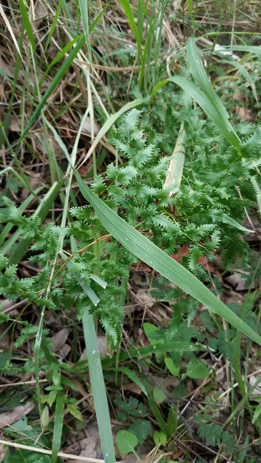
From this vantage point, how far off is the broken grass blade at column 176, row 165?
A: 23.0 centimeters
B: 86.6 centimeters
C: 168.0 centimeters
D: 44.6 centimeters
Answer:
D: 44.6 centimeters
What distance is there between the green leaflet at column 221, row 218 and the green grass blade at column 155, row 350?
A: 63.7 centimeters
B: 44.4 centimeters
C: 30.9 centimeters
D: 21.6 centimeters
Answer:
D: 21.6 centimeters
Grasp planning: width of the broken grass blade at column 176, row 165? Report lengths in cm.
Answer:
1.7 centimeters
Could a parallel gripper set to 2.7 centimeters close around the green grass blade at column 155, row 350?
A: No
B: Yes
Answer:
B: Yes
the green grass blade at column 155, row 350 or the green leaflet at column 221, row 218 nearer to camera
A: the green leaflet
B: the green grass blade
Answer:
A: the green leaflet
